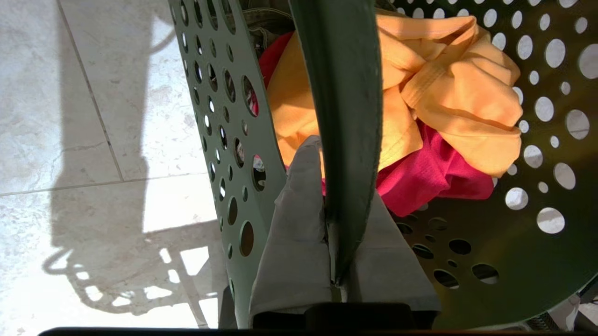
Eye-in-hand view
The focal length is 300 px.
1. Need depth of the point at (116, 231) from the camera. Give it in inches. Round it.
about 21 inches
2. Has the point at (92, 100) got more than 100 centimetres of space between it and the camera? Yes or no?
no
